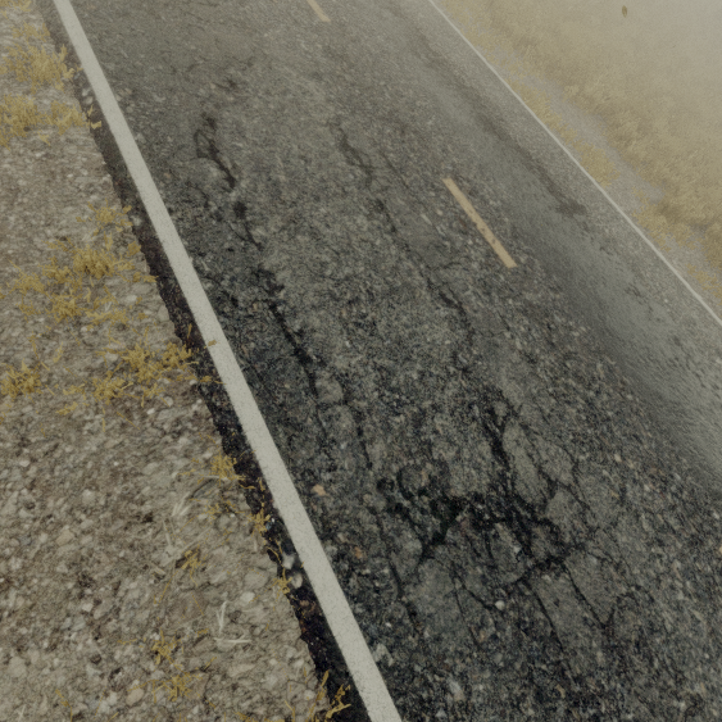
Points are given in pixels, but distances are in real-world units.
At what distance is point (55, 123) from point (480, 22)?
32.9ft

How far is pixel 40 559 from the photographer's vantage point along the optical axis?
7.93 ft

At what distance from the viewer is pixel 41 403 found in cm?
279

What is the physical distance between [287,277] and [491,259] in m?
2.58

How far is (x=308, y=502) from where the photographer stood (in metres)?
3.01

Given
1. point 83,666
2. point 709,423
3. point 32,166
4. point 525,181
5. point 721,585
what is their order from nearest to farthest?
point 83,666 < point 32,166 < point 721,585 < point 709,423 < point 525,181

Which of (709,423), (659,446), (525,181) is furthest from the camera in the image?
(525,181)

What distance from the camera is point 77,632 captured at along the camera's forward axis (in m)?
2.34

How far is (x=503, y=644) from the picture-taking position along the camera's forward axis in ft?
9.92

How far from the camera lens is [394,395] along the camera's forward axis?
365 centimetres

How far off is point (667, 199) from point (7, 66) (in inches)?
401

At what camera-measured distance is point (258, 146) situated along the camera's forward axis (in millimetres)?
4496

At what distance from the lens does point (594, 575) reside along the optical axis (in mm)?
3522

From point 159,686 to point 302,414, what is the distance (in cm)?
184

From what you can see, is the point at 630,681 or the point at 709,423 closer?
the point at 630,681

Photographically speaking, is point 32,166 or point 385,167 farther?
point 385,167

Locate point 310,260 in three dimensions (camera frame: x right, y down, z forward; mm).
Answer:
(-505, -991, 4014)

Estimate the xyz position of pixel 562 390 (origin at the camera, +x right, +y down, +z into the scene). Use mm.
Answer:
(2085, 302, 4393)

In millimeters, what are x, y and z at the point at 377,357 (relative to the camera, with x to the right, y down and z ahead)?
(141, -39, 3769)

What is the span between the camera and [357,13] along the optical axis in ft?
22.7

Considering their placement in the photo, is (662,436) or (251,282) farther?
(662,436)

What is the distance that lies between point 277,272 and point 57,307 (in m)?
1.77

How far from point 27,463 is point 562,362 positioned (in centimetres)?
486
